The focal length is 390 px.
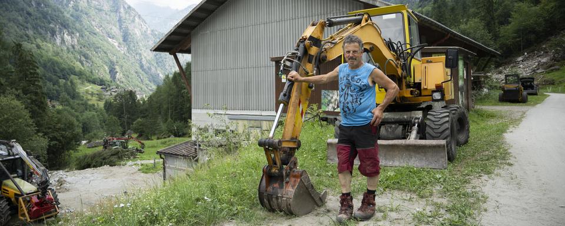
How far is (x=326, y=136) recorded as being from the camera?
9.91 m

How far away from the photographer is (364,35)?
5.91 meters

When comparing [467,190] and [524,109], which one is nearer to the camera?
[467,190]

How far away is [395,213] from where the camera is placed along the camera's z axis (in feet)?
14.4

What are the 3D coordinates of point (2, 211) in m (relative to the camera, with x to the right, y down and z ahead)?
(-9.16, 3.22, 12.62)

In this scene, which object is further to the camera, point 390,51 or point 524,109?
point 524,109

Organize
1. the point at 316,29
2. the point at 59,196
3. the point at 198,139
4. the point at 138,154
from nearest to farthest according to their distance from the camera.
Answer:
the point at 316,29 → the point at 198,139 → the point at 59,196 → the point at 138,154

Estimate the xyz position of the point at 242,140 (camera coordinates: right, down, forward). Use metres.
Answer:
(-1.13, 0.78, 10.97)

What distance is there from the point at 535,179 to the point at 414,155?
5.92ft

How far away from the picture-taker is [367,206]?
4.18 meters

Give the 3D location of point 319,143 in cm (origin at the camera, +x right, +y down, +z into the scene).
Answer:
(87, 72, 895)

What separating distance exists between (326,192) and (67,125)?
57362 mm

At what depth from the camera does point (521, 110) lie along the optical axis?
791 inches

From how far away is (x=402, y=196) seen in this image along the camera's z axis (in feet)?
16.7

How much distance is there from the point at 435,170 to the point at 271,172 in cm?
321

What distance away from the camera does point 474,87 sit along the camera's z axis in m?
29.3

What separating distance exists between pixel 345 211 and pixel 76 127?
64949 millimetres

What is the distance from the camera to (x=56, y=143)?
1881 inches

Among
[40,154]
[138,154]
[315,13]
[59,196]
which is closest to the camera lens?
[315,13]

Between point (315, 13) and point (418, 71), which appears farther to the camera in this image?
point (315, 13)

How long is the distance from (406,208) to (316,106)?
9.08 metres

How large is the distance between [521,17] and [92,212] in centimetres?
6740

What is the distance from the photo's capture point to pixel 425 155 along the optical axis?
20.7 feet
